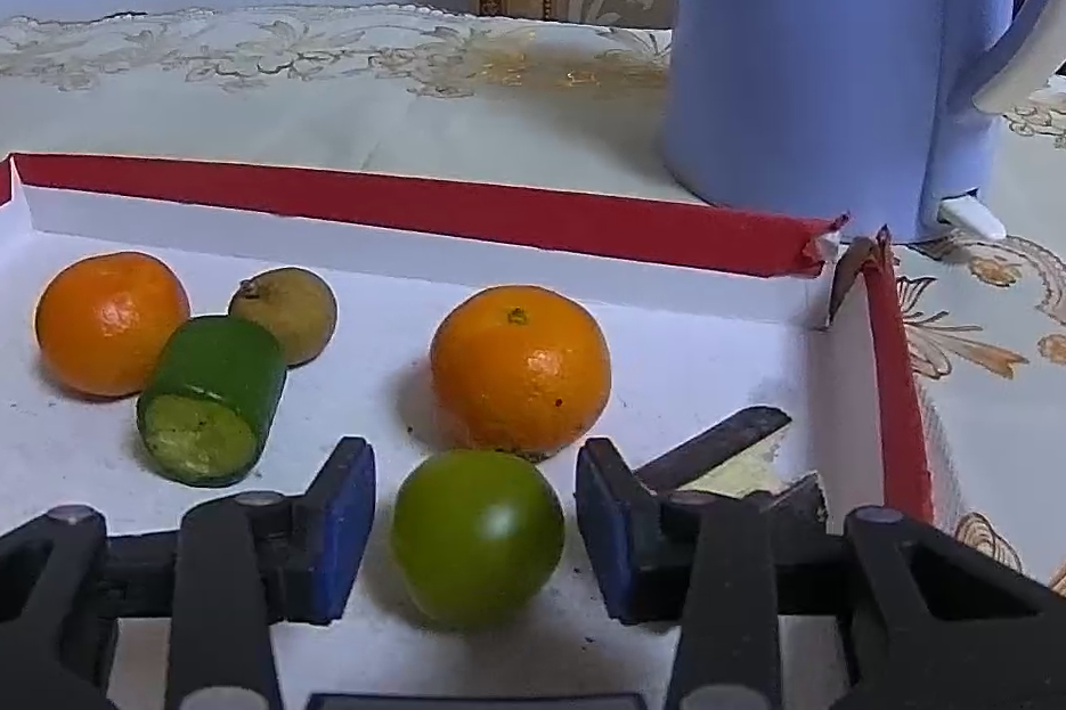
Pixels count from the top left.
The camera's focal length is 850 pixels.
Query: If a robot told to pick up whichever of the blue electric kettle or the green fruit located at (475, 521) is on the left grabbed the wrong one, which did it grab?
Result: the blue electric kettle
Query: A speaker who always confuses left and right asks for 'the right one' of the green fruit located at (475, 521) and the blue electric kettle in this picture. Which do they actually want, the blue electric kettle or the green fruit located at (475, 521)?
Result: the green fruit
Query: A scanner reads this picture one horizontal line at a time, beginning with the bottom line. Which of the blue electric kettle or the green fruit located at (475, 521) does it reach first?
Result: the green fruit
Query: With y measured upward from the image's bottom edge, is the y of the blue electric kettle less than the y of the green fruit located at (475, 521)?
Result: no
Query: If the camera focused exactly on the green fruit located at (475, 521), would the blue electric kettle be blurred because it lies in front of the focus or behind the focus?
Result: behind the focus
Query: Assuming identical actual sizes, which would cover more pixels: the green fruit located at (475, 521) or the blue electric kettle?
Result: the green fruit
